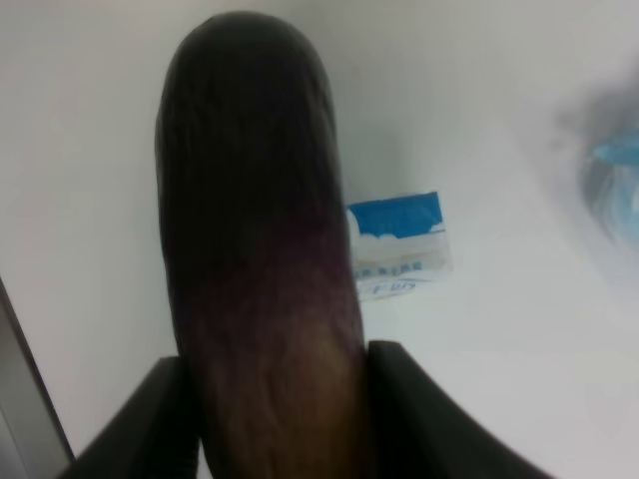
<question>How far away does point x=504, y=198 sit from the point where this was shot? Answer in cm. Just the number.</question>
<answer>39.7</answer>
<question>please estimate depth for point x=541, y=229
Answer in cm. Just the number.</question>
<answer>39.5</answer>
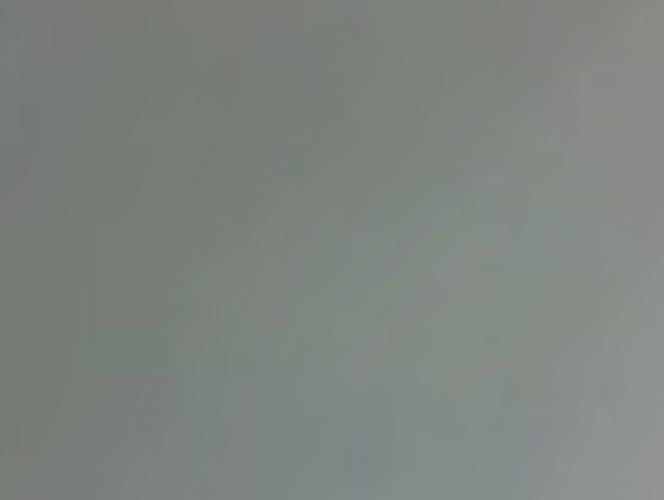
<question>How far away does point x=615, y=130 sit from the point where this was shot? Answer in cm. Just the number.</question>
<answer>49.5</answer>
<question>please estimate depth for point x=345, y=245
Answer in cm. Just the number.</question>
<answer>46.8</answer>
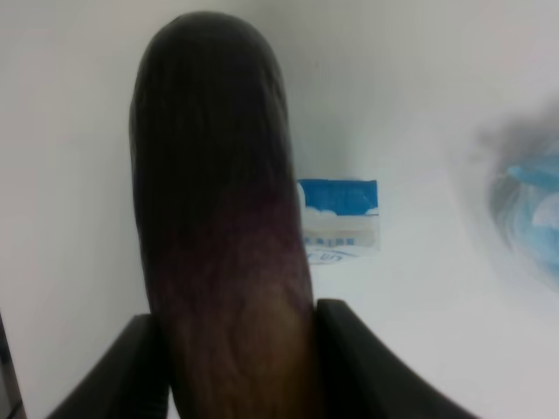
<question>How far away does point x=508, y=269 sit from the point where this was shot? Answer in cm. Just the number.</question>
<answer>40.4</answer>
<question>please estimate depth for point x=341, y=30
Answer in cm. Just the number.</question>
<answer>41.1</answer>
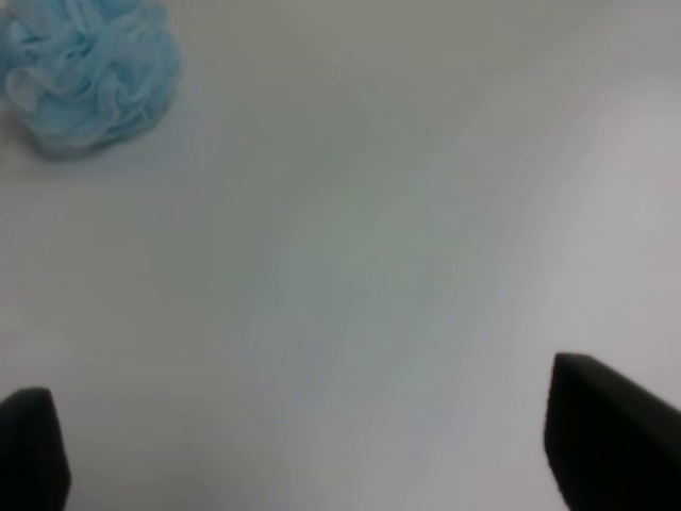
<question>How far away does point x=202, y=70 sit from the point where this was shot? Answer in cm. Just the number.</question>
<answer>55.3</answer>
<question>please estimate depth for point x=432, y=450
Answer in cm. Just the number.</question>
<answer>37.2</answer>
